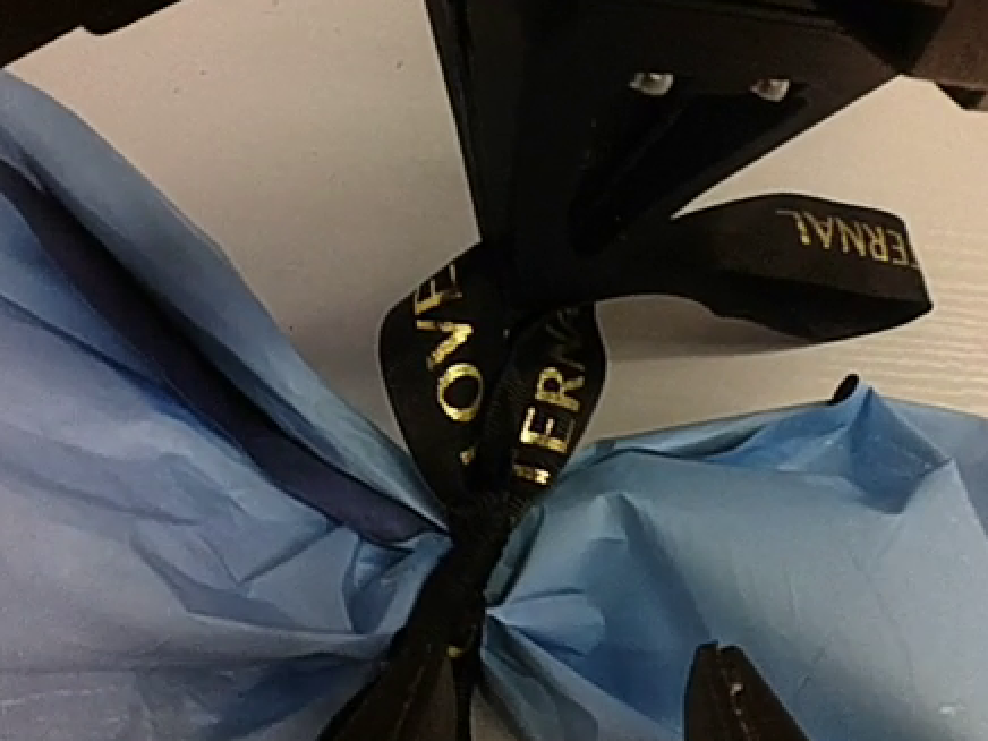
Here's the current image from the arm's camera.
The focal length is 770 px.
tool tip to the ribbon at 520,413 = 2 in
